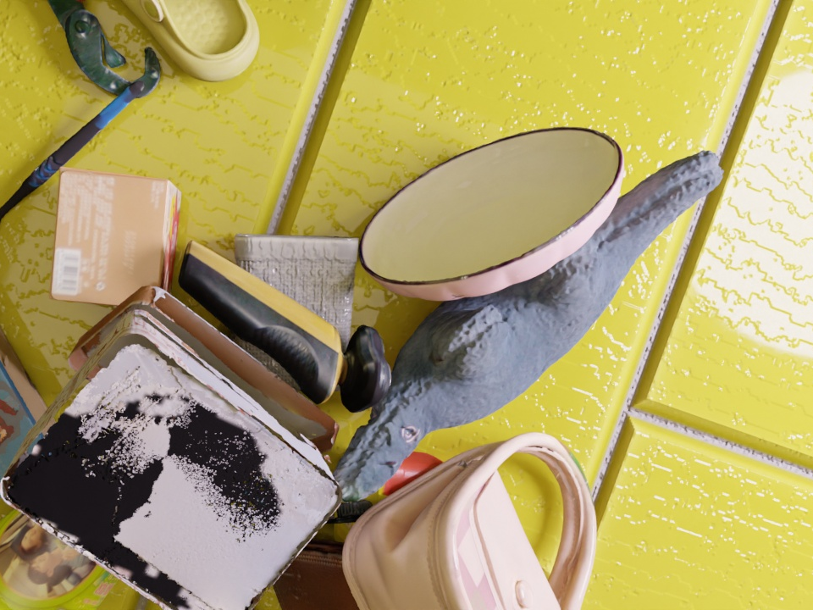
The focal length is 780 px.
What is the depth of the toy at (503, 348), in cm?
57.7
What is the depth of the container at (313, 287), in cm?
59.6
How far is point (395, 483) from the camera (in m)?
0.577
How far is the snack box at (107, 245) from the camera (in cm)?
58.0
